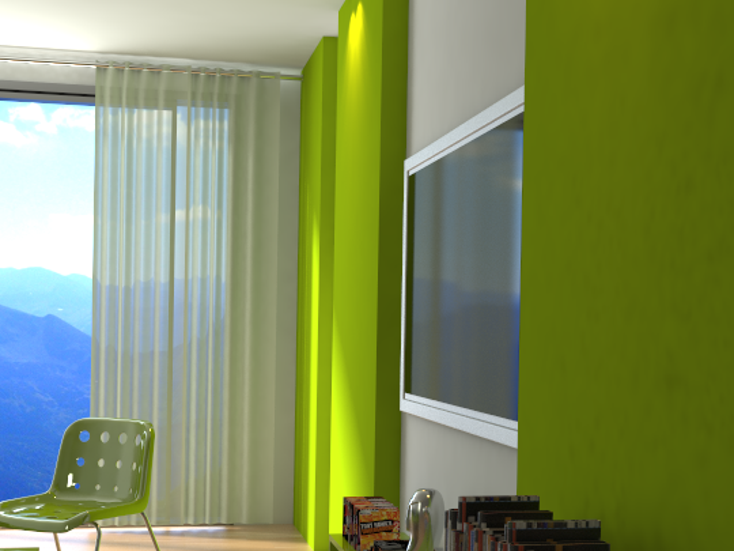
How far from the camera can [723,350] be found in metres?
1.82

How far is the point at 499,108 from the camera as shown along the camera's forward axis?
10.9 feet

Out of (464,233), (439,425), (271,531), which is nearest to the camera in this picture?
(464,233)

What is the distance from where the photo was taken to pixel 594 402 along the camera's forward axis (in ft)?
7.70

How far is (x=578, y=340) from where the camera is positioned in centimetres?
245

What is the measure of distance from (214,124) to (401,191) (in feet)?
8.26

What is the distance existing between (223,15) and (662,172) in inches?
164

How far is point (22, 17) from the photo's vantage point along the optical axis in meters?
6.05

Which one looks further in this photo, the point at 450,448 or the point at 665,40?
the point at 450,448

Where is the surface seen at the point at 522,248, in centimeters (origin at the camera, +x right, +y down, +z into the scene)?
(37, -6, 284)

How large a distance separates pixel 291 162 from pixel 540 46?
4417 mm

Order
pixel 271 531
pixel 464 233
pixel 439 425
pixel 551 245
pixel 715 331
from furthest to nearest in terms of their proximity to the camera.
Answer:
pixel 271 531 > pixel 439 425 > pixel 464 233 > pixel 551 245 > pixel 715 331

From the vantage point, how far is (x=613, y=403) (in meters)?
2.25

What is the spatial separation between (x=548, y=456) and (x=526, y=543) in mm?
642

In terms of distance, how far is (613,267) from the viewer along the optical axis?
227cm

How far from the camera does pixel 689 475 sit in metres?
1.92

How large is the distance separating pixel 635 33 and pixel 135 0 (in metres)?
3.89

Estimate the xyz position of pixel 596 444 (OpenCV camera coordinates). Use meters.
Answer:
(0.45, 0.33, 2.33)

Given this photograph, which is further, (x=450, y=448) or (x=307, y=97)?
(x=307, y=97)

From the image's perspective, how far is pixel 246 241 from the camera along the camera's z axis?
691cm

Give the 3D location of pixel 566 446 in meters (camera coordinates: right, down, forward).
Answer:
(0.42, 0.36, 2.50)

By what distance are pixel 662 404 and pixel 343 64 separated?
3.78 metres
